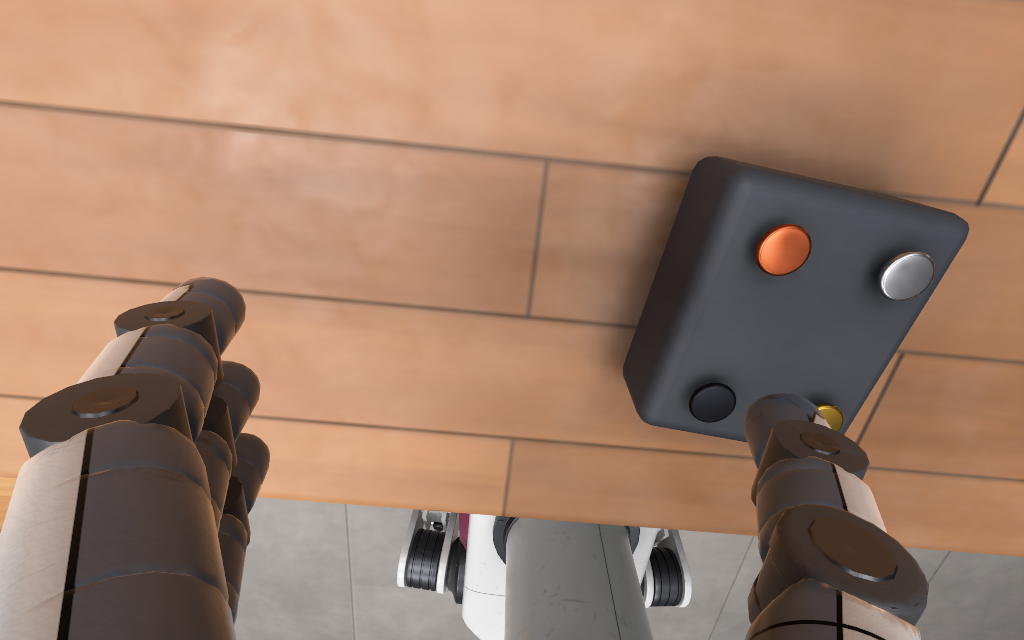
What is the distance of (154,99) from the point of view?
212 mm

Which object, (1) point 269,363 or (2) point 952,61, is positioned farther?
(1) point 269,363

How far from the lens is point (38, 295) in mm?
253

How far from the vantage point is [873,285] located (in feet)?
0.635

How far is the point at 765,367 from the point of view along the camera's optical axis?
21.0 cm

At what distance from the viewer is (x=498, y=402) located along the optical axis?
27.9 centimetres

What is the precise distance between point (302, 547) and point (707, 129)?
1643 millimetres

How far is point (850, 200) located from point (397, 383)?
0.227 metres

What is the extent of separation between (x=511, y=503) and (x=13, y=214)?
304 millimetres

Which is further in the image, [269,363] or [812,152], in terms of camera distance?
[269,363]

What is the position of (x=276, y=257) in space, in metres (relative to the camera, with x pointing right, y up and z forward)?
(-0.118, 0.031, 0.243)

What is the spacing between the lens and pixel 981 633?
1621 millimetres

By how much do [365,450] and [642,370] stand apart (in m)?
0.173

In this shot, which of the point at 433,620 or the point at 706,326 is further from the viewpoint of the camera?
the point at 433,620

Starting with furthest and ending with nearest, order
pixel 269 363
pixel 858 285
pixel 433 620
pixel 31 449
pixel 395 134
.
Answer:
pixel 433 620 → pixel 269 363 → pixel 395 134 → pixel 858 285 → pixel 31 449

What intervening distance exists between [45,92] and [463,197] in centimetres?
18.6

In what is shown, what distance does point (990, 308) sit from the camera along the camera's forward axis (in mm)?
252

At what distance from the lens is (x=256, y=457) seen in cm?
13.2

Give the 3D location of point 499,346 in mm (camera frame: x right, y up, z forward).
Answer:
(-7, -14, 263)

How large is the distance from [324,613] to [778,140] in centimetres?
189.0

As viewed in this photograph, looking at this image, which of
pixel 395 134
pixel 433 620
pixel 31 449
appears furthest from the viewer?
pixel 433 620

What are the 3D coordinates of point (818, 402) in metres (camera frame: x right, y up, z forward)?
(0.137, -0.037, 0.217)

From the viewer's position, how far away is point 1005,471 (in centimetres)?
29.8
